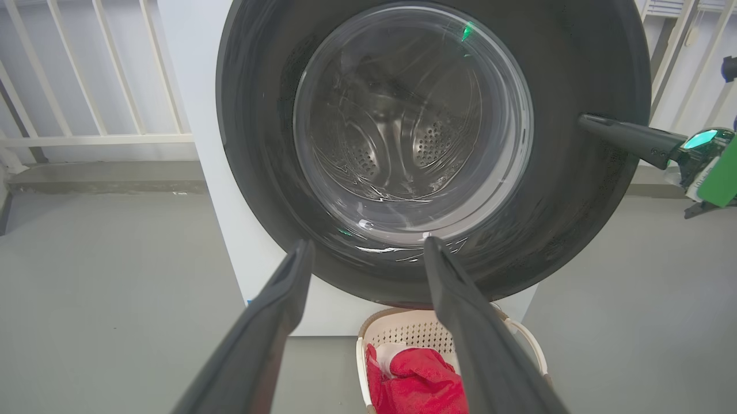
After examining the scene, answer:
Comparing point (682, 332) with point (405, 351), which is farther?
point (682, 332)

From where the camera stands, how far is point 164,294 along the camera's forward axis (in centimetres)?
70.5

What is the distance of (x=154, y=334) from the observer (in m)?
0.608

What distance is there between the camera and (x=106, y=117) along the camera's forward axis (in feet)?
3.661

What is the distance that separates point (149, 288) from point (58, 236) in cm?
48.3

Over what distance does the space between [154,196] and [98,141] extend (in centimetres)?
38.1

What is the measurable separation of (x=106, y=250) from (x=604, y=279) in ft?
5.102

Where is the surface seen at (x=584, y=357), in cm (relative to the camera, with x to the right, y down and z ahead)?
(49.8, 31.5, 63.6)

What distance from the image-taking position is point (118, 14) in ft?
3.067

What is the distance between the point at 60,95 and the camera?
105.0cm

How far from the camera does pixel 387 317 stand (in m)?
0.542

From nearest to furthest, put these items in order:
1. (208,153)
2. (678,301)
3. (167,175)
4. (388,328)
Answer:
(208,153) < (388,328) < (678,301) < (167,175)

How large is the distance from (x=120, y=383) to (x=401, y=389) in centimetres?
53.2

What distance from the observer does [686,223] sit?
1.243 metres

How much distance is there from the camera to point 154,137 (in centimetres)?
115.0

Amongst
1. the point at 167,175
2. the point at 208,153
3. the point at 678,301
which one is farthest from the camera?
the point at 167,175

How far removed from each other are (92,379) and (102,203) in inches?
32.16

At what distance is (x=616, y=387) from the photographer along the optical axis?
57.8 cm

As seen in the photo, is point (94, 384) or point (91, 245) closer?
point (94, 384)

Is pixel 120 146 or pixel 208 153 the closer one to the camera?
pixel 208 153

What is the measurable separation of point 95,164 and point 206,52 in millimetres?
1406

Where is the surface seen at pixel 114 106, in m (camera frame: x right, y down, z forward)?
(-1.039, -0.473, 1.096)

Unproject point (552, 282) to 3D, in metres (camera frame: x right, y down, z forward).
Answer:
(0.554, 0.185, 0.845)
